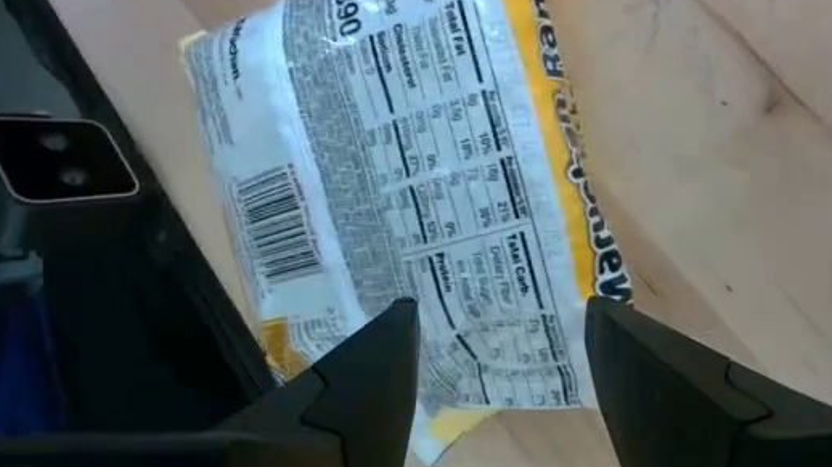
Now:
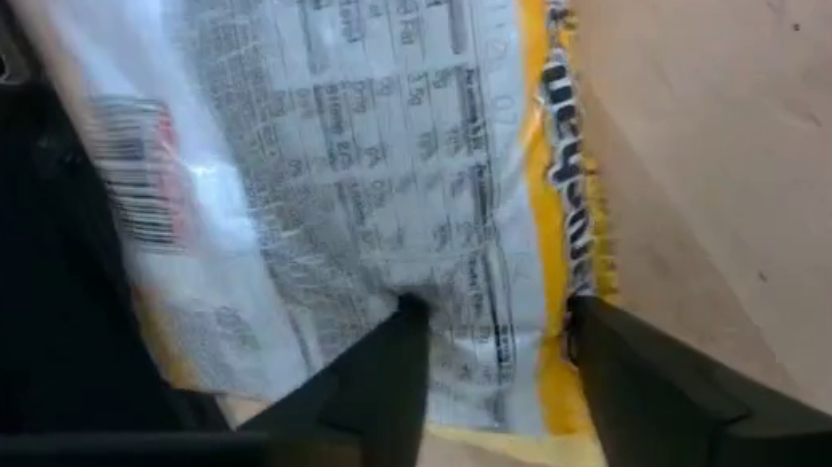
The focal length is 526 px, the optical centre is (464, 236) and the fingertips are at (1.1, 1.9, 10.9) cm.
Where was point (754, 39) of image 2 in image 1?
[695, 114]
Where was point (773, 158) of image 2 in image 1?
[723, 199]
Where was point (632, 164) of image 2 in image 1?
[621, 215]
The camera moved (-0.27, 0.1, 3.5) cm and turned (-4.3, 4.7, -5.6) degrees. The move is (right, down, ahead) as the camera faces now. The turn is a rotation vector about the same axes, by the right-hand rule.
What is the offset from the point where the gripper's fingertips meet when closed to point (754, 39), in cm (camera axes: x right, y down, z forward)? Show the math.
In image 1: (695, 114)
Lens distortion: small
Without the rotation = (695, 114) rotated by (4.3, -4.7, 5.6) degrees = (661, 97)
Disparity in x = 661 − 754 = -93 px
Pixels from centre = 661 − 464 = 197 px
Depth = (focal length × move right − pixels from centre × move ahead) ÷ disparity = (526 × (-0.27) − 197 × 3.5) ÷ (-93) = (-142.02 − 689.5) ÷ (-93) = -831.52 ÷ (-93) = 8.9 cm
Right of the camera = (x − centre x) × depth ÷ focal length = (754 − 464) × 8.9 ÷ 526 = 4.9 cm
Down from the camera = (y − centre y) × depth ÷ focal length = (39 − 236) × 8.9 ÷ 526 = -3.3 cm
From the fingertips = (right, down, depth) − fingertips = (4.9, -3.3, 8.9) − (1.1, 1.9, 10.9) = (3.8, -5.2, -2.0) cm
Between the fingers? no
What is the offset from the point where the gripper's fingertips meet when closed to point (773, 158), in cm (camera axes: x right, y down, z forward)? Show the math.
In image 1: (723, 199)
Lens distortion: small
Without the rotation = (723, 199) rotated by (4.3, -4.7, 5.6) degrees = (677, 184)
Disparity in x = 677 − 773 = -96 px
Pixels from centre = 677 − 464 = 213 px
Depth = (focal length × move right − pixels from centre × move ahead) ÷ disparity = (526 × (-0.27) − 213 × 3.5) ÷ (-96) = (-142.02 − 745.5) ÷ (-96) = -887.52 ÷ (-96) = 9.2 cm
Right of the camera = (x − centre x) × depth ÷ focal length = (773 − 464) × 9.2 ÷ 526 = 5.4 cm
Down from the camera = (y − centre y) × depth ÷ focal length = (158 − 236) × 9.2 ÷ 526 = -1.4 cm
From the fingertips = (right, down, depth) − fingertips = (5.4, -1.4, 9.2) − (1.1, 1.9, 10.9) = (4.3, -3.3, -1.7) cm
Between the fingers? no
